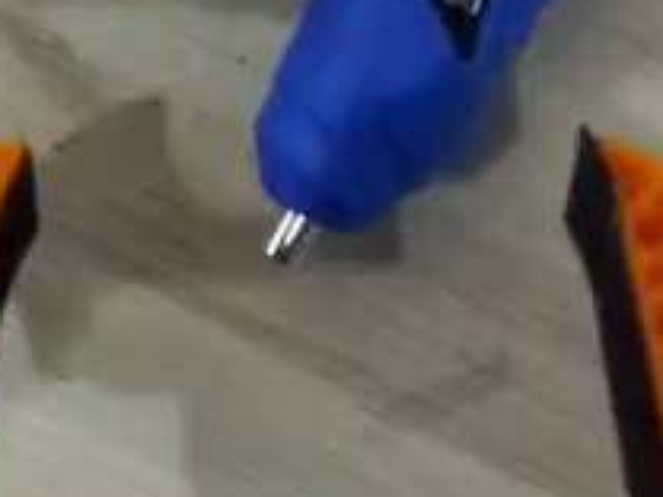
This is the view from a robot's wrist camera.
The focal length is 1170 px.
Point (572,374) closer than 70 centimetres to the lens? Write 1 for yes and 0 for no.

1

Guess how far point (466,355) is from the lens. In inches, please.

11.5 inches

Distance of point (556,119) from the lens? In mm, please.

282 millimetres

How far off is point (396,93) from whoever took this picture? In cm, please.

23.6 centimetres

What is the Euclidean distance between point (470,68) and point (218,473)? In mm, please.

122 millimetres

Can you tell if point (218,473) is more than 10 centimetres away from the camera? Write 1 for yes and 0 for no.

1

